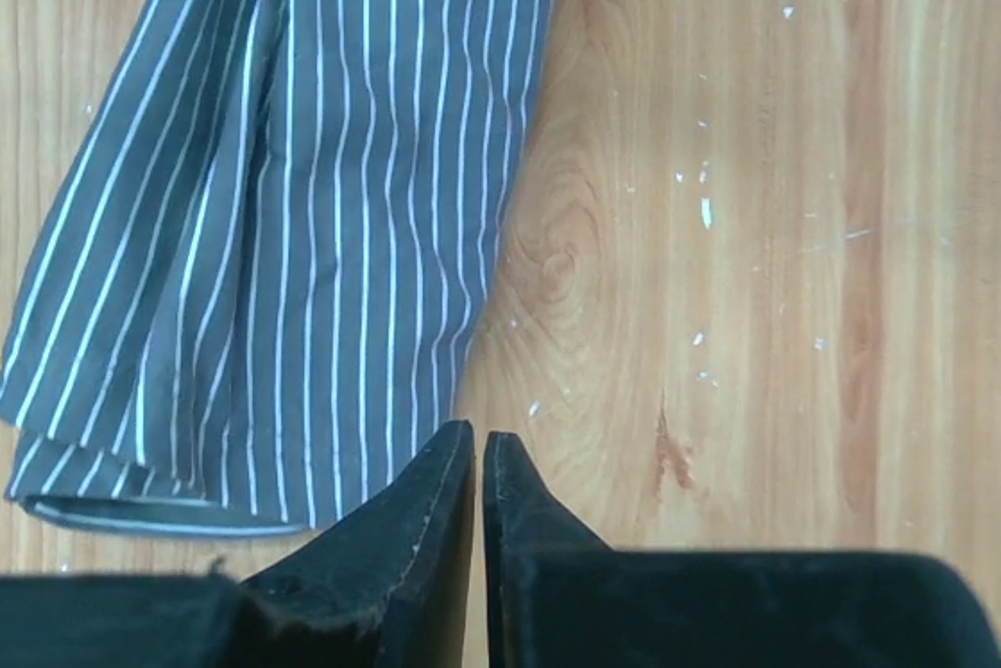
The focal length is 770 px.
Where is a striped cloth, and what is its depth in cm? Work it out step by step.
Pixel: (256, 280)
Edges: (78, 157), (488, 277)
Span in the image = sqrt((488 - 78)^2 + (277 - 157)^2) = 427 px
Actual span ≈ 9.5 cm
Distance = focal length * actual span / span in the image = 770 * 9.5 / 427 = 17.1 cm
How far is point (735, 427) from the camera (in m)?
0.23
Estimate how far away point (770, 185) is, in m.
0.24
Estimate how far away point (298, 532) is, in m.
0.20
